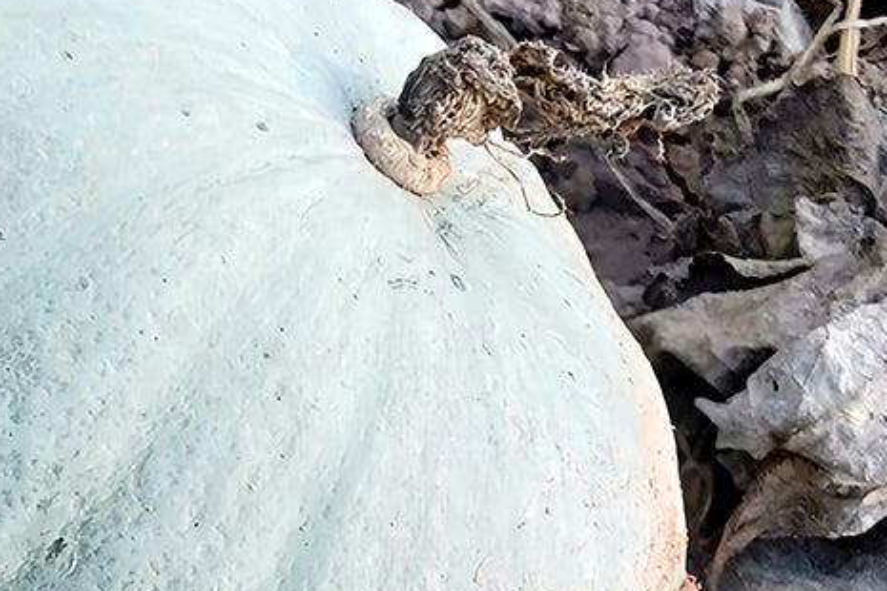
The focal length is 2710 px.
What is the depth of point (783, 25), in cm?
76.2
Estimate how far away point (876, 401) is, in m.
0.606
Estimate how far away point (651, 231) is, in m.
0.733
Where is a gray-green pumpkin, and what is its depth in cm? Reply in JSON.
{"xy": [109, 397], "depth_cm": 42.1}
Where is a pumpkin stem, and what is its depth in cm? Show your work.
Location: (517, 100)
Edges: (353, 122), (716, 84)
Apparent size = sqrt((716 - 353)^2 + (122 - 84)^2) = 365 px
Real size: about 6.0 cm
Depth = focal length * real size / apparent size = 2710 * 6.0 / 365 = 44.5 cm
